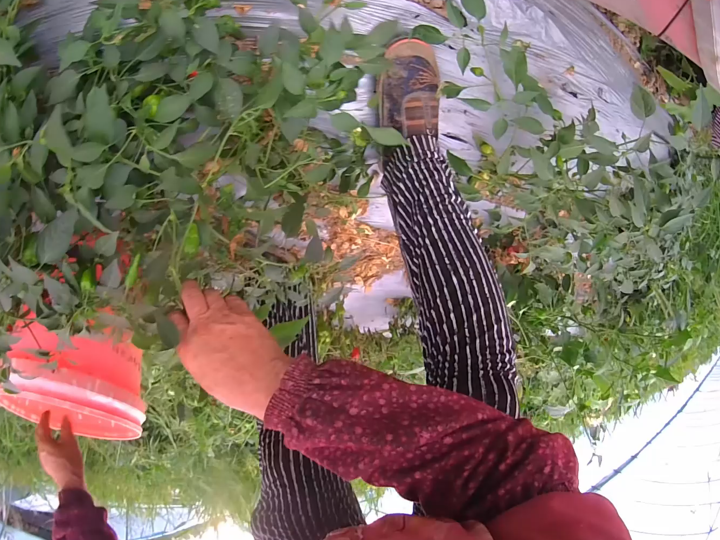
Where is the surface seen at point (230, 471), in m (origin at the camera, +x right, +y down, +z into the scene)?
(-0.648, 1.030, 1.379)

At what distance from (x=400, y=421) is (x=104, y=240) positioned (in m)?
0.289

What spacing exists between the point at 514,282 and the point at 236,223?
1.793ft

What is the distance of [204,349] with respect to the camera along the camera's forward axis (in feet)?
0.800

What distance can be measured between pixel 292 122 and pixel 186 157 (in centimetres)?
10.6

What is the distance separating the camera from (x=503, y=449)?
0.185m

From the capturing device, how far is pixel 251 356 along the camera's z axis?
0.252 metres

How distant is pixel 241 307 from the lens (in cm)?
28.8

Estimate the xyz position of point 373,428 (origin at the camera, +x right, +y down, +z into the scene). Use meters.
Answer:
(0.010, 0.104, 0.202)

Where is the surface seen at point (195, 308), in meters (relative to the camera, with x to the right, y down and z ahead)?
(-0.146, 0.033, 0.268)

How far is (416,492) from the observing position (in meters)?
0.196

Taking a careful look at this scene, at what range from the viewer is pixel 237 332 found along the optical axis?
0.852 ft

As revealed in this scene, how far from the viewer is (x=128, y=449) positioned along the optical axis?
1.038m

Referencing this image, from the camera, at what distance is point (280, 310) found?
23.13 inches

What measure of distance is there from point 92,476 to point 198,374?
219.4 centimetres

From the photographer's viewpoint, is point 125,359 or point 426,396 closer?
point 426,396

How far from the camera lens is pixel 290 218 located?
496 mm

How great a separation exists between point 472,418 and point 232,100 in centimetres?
31.6

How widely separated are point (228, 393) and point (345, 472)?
112mm
